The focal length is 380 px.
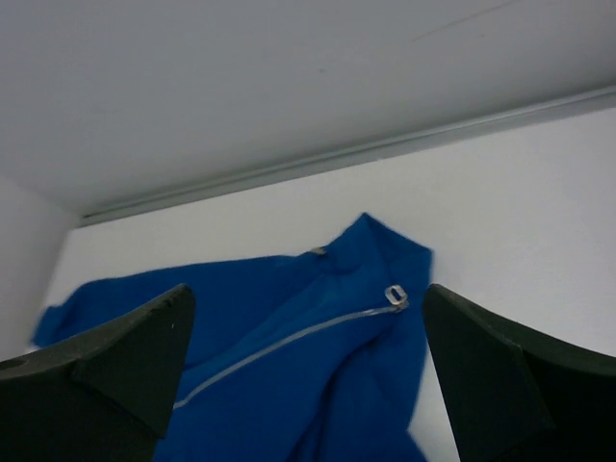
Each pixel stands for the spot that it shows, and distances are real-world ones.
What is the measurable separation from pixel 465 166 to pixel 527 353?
0.508m

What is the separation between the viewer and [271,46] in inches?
20.62

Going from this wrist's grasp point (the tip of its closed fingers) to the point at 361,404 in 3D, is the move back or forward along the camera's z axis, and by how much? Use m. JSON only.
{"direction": "forward", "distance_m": 0.270}

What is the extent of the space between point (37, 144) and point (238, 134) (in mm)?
380

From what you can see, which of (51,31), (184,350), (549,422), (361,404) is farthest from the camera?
(51,31)

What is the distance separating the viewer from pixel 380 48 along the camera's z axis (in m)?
0.522

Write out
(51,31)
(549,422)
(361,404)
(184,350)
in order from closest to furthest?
(549,422) < (184,350) < (361,404) < (51,31)

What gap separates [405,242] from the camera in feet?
1.690

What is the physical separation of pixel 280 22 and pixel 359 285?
358mm

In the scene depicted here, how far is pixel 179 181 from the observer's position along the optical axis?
784 mm

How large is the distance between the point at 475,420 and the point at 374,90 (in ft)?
1.828

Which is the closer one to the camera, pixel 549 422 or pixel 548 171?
pixel 549 422

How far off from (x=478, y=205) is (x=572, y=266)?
0.428 feet

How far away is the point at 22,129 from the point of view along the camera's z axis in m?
0.660

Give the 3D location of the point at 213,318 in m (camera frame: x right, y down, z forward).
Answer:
(-0.151, 0.129, 0.576)

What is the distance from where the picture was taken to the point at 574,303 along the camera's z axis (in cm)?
42.2

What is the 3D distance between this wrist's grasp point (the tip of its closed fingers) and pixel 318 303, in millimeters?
348

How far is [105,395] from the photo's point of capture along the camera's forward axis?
8.4 centimetres

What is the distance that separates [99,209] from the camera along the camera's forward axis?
0.879 m

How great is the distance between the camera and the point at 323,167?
0.676 m

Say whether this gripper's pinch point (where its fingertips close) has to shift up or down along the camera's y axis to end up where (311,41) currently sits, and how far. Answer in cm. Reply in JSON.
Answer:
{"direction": "up", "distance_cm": 28.6}

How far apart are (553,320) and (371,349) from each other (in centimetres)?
20.7

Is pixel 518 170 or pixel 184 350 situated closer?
pixel 184 350

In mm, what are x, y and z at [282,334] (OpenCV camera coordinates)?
(-37, 124, 468)

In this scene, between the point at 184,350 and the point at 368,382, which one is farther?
the point at 368,382

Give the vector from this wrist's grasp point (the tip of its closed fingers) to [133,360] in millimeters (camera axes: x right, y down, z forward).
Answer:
(-44, 9, -52)

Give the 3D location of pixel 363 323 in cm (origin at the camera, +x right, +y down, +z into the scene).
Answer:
(6.1, 10.9, 45.6)
